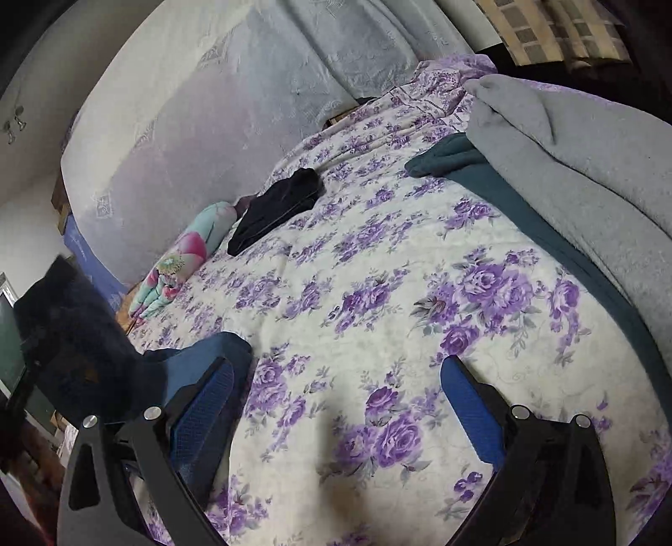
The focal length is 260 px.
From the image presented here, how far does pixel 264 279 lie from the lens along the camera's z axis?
336 mm

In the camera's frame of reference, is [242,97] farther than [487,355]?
Yes

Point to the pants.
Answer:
[80,349]

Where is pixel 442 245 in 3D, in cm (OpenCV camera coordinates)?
(7.7, -2.9, 17.7)

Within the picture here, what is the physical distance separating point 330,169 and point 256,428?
0.608 metres

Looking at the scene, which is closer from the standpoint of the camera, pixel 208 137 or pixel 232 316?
pixel 232 316

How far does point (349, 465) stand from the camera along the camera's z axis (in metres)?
0.098

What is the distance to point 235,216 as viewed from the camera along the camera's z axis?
0.909 metres

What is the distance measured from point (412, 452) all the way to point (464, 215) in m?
0.177

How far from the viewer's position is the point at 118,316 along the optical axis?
0.827 meters

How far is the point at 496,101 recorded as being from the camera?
21.4 cm

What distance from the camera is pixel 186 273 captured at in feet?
2.099

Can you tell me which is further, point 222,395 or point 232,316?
point 232,316

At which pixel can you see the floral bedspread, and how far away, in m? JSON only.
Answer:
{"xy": [378, 269], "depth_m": 0.204}

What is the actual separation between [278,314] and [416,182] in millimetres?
227

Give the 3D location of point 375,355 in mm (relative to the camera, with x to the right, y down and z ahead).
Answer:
(22, 39, 141)

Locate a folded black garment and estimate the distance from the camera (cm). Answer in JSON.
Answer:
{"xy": [277, 210], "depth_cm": 54.0}

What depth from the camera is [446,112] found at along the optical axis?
461 mm

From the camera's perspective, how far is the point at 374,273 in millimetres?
204

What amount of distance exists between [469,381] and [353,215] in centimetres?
27.6
